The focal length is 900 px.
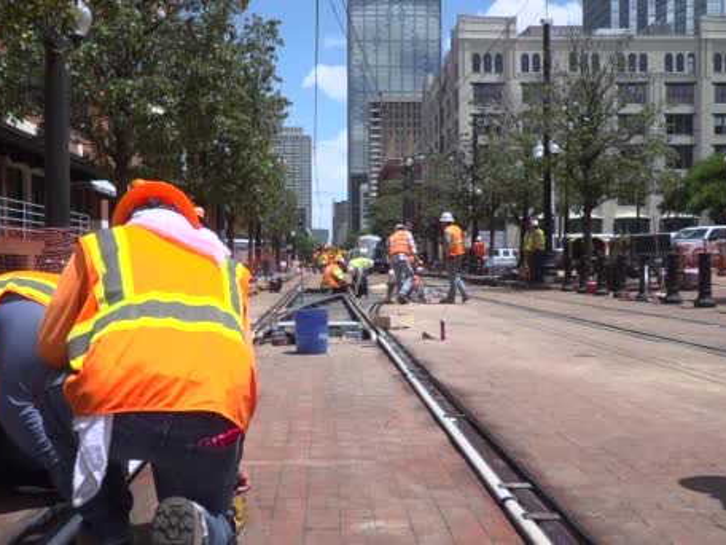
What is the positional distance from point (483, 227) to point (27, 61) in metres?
62.8

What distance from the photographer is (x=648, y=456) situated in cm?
572

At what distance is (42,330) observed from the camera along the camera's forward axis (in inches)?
122

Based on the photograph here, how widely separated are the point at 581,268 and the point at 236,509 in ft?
88.9

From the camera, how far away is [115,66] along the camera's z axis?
16471 millimetres

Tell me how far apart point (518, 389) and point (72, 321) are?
20.0 feet

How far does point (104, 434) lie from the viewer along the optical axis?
2762 millimetres

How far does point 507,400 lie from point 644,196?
87.8ft

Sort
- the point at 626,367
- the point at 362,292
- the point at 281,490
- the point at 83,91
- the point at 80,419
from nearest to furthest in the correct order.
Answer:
the point at 80,419 → the point at 281,490 → the point at 626,367 → the point at 83,91 → the point at 362,292

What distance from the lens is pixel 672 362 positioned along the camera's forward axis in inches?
404

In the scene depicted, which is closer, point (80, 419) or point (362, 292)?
point (80, 419)

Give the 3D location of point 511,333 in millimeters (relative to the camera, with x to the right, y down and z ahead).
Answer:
(2298, 947, 14000)

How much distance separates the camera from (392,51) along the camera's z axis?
2790cm

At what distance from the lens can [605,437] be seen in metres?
6.30

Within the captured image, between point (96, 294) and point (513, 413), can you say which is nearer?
point (96, 294)

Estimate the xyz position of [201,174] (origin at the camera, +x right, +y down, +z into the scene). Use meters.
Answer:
(-4.80, -2.91, 26.67)

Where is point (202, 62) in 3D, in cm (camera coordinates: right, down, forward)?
(-316, -413, 1770)

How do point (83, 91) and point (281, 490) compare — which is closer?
point (281, 490)

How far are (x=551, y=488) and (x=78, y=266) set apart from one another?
3.08 m

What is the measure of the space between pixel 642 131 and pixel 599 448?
27849mm

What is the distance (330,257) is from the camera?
97.3ft

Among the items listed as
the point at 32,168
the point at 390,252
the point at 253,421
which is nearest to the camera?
the point at 253,421

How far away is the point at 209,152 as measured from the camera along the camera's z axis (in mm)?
27005
